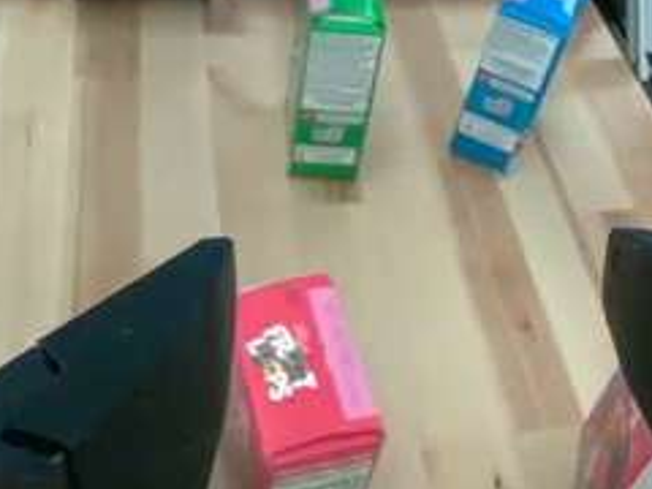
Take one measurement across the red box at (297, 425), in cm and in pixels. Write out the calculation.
Actual span ≈ 4.7 cm
Endpoints: (247, 429), (383, 420)
Span in the image = √((383 - 247)² + (429 - 420)²) = 136 px
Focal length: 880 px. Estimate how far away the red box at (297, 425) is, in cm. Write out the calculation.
Depth = focal length · actual span / span in the image = 880 · 4.7 / 136 = 30.4 cm
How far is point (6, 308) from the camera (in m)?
0.457
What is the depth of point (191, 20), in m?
0.646
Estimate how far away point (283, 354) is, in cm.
32.2
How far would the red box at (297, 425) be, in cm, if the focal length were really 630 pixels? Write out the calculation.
Depth = focal length · actual span / span in the image = 630 · 4.7 / 136 = 21.8 cm
